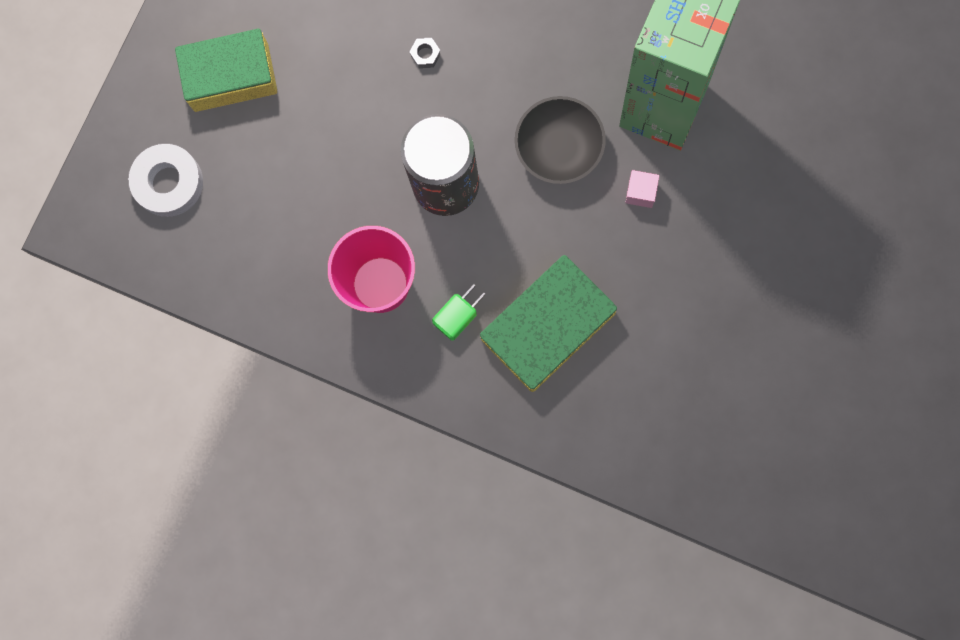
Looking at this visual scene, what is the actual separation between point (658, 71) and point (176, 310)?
20.52 inches

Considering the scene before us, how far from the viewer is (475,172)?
1.253m

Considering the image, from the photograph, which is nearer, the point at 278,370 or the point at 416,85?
the point at 416,85

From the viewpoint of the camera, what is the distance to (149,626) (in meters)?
2.041

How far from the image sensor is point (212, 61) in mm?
1312

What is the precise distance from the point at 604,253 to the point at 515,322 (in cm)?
11.5

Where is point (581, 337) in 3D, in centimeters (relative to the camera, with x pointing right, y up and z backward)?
(9.6, -1.7, -126.4)

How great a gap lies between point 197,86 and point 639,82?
435 millimetres

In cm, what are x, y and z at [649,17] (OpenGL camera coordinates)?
(14.1, 25.3, -111.9)

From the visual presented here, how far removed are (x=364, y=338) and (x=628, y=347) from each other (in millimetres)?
255

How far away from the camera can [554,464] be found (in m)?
1.271

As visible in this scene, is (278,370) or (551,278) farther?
(278,370)

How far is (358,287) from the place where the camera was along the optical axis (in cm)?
130.4

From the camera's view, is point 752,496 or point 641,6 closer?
point 752,496

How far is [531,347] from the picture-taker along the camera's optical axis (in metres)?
1.265

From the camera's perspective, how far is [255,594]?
2.042m

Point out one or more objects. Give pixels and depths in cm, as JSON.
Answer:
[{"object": "cup", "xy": [371, 269], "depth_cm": 130.6}, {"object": "block", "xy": [642, 189], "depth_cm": 128.5}]

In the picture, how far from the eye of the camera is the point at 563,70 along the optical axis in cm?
133.6
